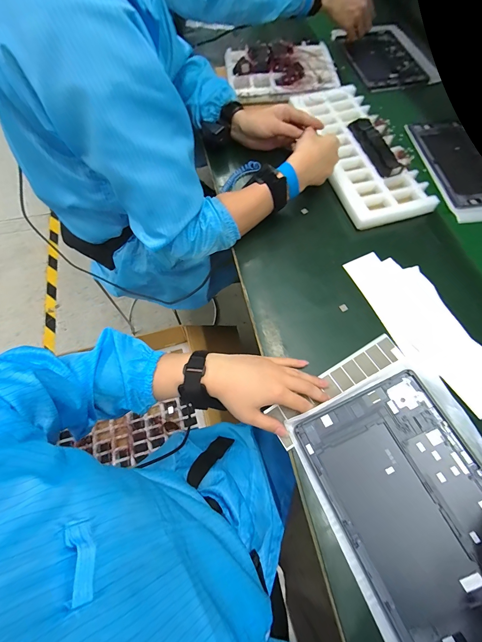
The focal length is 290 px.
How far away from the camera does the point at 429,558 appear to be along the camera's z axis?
12.27 inches

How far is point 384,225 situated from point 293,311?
0.249m

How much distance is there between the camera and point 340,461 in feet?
1.182

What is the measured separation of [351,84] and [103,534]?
0.886 meters

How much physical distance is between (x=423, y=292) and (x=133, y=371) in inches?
17.82

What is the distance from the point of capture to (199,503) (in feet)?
1.133

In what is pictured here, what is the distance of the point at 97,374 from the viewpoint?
1.172ft

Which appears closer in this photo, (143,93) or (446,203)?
(143,93)

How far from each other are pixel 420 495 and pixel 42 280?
4.907 feet

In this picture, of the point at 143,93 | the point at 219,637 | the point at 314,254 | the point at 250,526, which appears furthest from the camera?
the point at 314,254

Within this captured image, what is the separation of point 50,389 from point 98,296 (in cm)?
113.4

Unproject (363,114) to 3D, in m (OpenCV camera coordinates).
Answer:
(0.259, -0.437, 0.612)

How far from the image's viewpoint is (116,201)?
0.471 metres

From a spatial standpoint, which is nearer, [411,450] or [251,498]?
[411,450]

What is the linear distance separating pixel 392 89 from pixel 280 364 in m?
0.772

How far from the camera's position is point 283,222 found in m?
0.547

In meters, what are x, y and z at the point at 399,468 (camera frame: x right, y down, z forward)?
(0.186, 0.174, 0.340)

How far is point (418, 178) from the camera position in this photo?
1.765 feet

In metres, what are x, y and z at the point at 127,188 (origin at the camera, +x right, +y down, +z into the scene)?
(-0.150, -0.175, 0.382)

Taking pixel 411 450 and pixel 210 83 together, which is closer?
pixel 411 450

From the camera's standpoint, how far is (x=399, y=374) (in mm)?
368

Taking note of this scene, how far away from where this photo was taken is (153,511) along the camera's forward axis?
0.229 m

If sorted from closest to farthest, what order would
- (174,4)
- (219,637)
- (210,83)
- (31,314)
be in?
(219,637) → (210,83) → (174,4) → (31,314)
